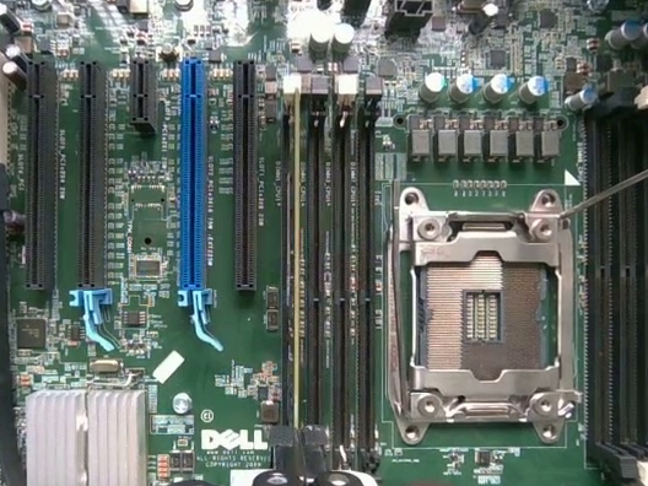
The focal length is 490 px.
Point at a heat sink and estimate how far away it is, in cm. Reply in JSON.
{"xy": [81, 442], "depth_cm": 18.7}
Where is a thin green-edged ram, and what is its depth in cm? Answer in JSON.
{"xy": [297, 257], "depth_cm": 19.0}
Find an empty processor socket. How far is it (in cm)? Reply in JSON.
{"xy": [482, 312], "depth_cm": 19.5}
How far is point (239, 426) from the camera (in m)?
0.196
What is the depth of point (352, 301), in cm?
19.5
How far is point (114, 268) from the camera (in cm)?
19.7
